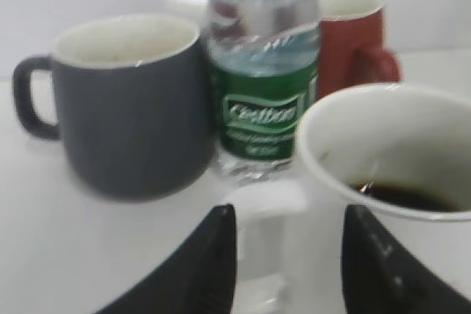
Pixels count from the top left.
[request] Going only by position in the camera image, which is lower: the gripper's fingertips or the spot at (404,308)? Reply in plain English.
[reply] The spot at (404,308) is lower in the camera image.
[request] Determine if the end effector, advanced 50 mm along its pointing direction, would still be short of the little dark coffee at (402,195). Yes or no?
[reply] yes
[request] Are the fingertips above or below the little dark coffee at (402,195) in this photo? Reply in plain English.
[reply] In the photo, the fingertips are below the little dark coffee at (402,195).
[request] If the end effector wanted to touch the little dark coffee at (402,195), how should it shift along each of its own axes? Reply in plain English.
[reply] The TCP reaches the little dark coffee at (402,195) after a tool-frame translation of 55 mm right, 31 mm down and 79 mm forward.
